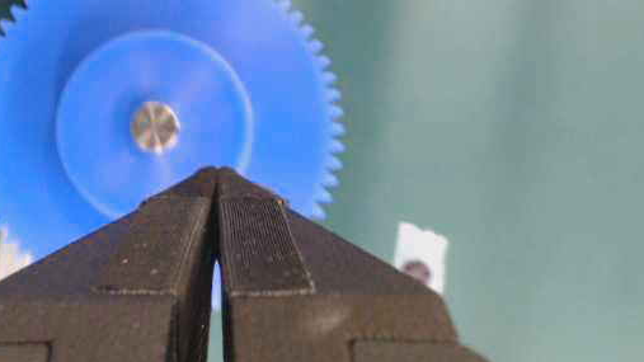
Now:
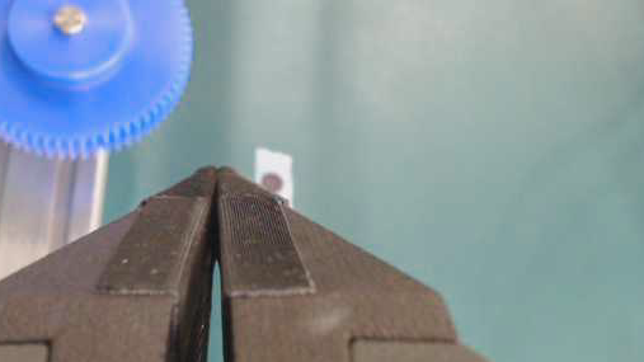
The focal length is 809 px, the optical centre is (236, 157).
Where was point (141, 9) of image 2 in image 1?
[266, 89]
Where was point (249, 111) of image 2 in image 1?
[397, 159]
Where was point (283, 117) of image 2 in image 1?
[444, 172]
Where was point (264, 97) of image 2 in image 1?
[421, 137]
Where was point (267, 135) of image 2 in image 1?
[418, 200]
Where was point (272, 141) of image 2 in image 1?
[424, 210]
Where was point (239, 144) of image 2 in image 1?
[378, 213]
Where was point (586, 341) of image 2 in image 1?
out of view
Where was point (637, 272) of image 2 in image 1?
out of view
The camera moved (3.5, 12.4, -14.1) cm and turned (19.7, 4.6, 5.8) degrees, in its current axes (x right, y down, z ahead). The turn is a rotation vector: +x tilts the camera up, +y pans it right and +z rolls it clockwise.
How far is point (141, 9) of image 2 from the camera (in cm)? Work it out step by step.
Same point in image 1: (266, 89)
Lens distortion: small
Without the rotation = (266, 89) rotated by (-19.7, -4.6, -5.8) degrees = (208, 372)
Parallax in y = 372 - 9 = 363 px
Pixels from centre = 372 - 157 = 215 px
Depth = (focal length × move down - pixels from centre × move ahead) / parallax = (809 × 12.4 - 215 × (-14.1)) / 363 = (10031.6 - (-3031.5)) / 363 = 13063.1 / 363 = 36.0 cm
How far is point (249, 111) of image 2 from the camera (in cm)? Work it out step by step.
Same point in image 1: (397, 159)
Lens distortion: small
Without the rotation = (397, 159) rotated by (-19.7, -4.6, -5.8) degrees = (351, 432)
Parallax in y = 432 - 111 = 321 px
Pixels from centre = 432 - 157 = 275 px
Depth = (focal length × move down - pixels from centre × move ahead) / parallax = (809 × 12.4 - 275 × (-14.1)) / 321 = (10031.6 - (-3877.5)) / 321 = 13909.1 / 321 = 43.3 cm
